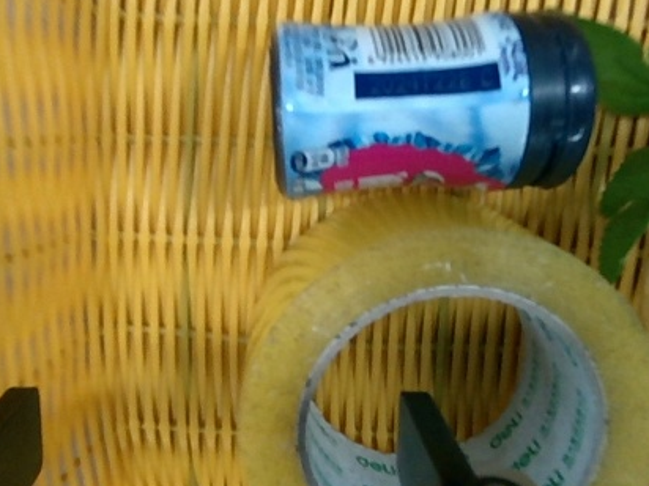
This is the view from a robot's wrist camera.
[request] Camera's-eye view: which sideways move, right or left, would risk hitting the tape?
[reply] right
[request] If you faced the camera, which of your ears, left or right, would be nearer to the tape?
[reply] left
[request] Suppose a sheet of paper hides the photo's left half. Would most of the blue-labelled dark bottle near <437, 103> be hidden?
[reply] no
